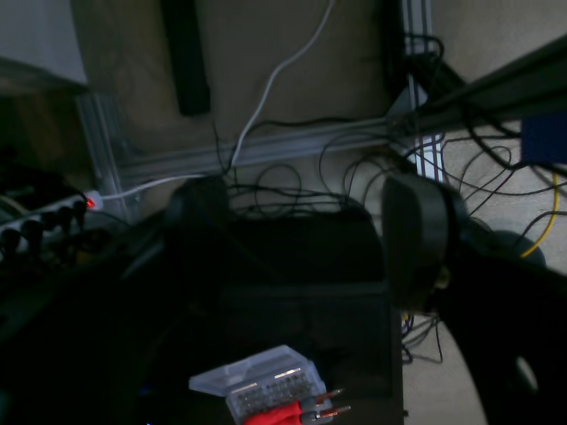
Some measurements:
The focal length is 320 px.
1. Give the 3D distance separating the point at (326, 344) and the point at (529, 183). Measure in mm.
774 millimetres
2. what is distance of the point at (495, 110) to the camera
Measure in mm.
342 millimetres
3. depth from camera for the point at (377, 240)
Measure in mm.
545 millimetres
